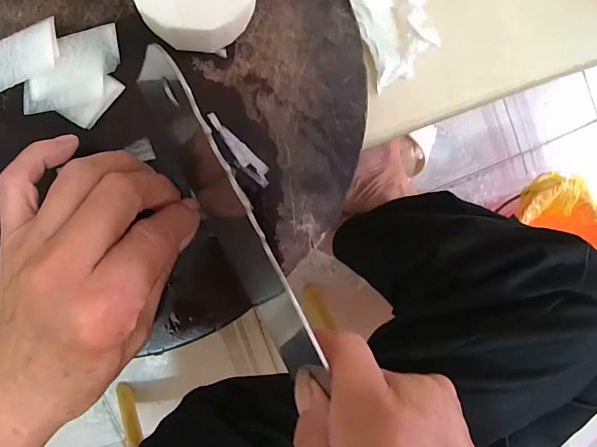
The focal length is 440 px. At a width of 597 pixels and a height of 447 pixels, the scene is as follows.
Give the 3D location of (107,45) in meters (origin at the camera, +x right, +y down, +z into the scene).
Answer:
(-0.090, -0.090, 0.192)

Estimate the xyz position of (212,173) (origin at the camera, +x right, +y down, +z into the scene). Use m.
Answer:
(-0.042, -0.025, 0.217)

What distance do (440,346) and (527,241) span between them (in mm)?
105

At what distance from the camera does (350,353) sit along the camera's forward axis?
150mm

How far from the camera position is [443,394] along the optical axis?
148 mm

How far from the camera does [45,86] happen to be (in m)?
0.189

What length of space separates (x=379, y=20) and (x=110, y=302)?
23.0 cm

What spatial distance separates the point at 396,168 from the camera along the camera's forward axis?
0.546 metres

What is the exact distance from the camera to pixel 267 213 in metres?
0.224

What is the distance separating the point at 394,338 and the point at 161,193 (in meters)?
0.246

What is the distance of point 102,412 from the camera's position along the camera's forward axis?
695 millimetres

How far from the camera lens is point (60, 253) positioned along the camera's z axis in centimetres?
14.3

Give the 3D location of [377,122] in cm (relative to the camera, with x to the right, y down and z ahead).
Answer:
(5.2, -6.4, 27.6)

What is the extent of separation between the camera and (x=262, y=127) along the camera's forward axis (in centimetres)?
22.1

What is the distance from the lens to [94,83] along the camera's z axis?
19.3cm
